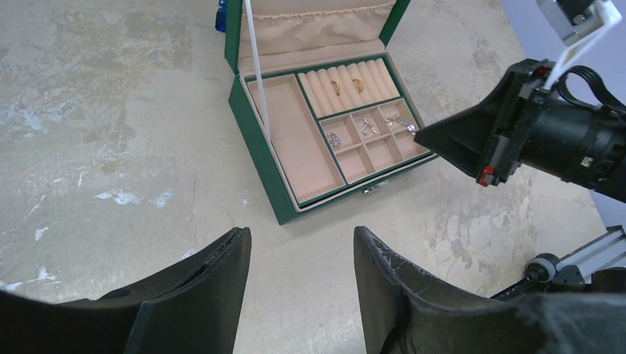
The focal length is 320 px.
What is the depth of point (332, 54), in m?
0.410
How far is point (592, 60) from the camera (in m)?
0.620
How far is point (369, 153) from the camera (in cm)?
40.9
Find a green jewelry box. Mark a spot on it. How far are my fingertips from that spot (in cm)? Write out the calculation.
Where the fingertips would meet: at (301, 233), depth: about 14.8 cm
Green jewelry box: at (331, 144), depth: about 38.7 cm
Ahead = object depth - fingertip depth = 38.7 - 14.8 = 23.9 cm
Right of the fingertips: about 2.5 cm
Down from the fingertips: about -6.9 cm
Straight-line distance = sqrt(ahead^2 + right^2 + down^2) = sqrt(23.9^2 + 2.5^2 + (-6.9)^2) = 25.0 cm
